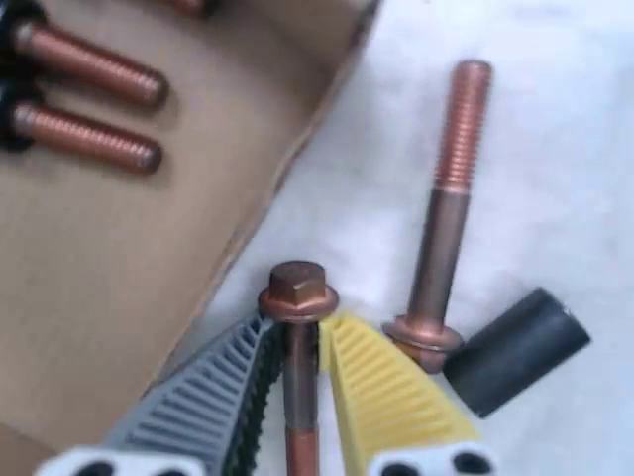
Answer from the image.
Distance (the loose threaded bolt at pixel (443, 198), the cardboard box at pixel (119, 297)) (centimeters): 11
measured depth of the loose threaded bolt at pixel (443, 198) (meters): 0.13
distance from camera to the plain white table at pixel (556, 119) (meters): 0.12
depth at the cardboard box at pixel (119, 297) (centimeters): 16
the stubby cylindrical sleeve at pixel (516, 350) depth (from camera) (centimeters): 13
